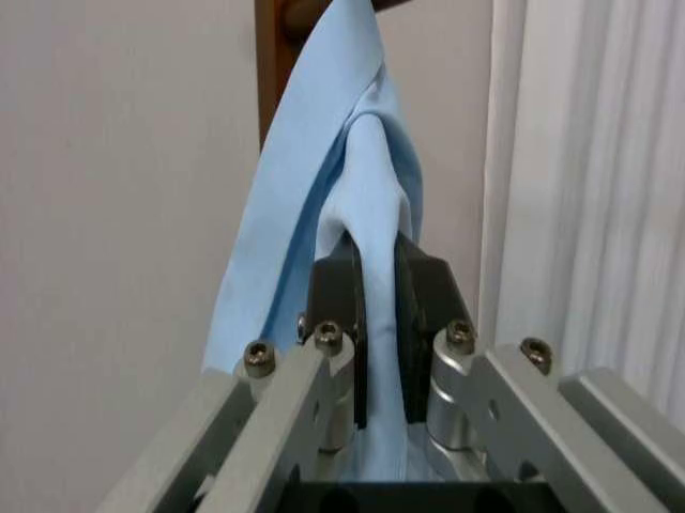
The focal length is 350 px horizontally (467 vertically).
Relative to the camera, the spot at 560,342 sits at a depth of 500 mm.
